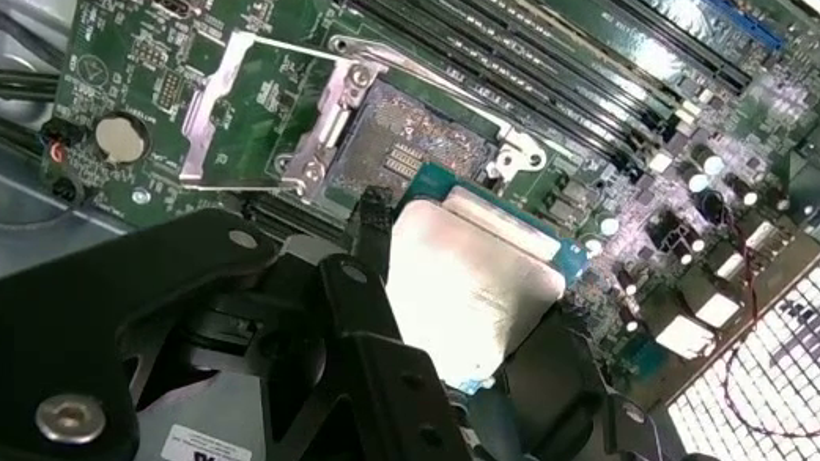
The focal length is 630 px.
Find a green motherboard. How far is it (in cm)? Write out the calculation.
Pixel: (635, 93)
Edges: (48, 159), (795, 159)
Apparent span = 795 - 48 = 747 px
Physical span: about 31.6 cm
Depth = focal length * physical span / apparent span = 630 * 31.6 / 747 = 26.7 cm
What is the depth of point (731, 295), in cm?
28.2
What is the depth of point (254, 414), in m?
0.248
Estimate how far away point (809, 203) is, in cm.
26.8
